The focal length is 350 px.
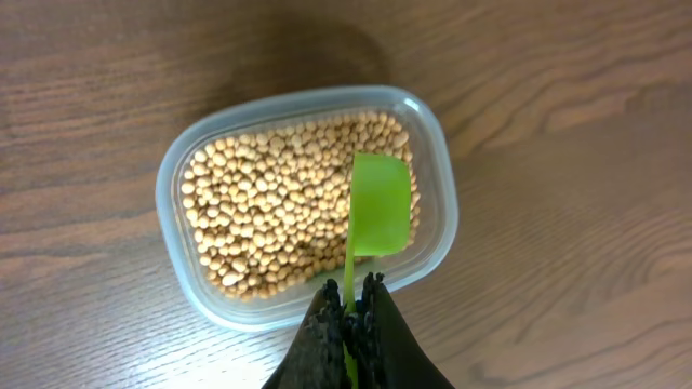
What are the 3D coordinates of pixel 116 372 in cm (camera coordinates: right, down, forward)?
(-14.9, 11.8, 22.8)

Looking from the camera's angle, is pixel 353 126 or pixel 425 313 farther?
pixel 425 313

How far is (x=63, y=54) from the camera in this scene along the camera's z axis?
0.215 metres

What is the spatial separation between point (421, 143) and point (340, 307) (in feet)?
0.481

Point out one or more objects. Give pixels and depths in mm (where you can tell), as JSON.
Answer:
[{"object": "clear tub", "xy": [169, 205]}, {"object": "green spoon", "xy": [377, 205], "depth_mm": 127}, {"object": "beans", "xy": [270, 205], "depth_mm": 199}]

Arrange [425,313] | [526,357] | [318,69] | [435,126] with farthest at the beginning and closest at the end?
[526,357]
[425,313]
[318,69]
[435,126]

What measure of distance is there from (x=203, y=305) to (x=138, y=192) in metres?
0.102

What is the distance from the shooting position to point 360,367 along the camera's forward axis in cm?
6.4

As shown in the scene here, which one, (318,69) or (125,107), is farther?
(318,69)

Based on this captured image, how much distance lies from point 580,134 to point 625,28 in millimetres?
121

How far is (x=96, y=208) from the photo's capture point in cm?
22.3

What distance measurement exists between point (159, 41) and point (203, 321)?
19.1 cm

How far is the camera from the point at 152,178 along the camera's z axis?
9.11 inches

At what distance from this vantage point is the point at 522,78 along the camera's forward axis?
30.9 cm

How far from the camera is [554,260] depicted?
32.5 cm

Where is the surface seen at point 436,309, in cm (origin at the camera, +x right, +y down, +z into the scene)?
(7.8, 9.8, 29.4)

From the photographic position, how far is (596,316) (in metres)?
0.342

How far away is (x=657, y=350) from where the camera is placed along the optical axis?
0.367 metres
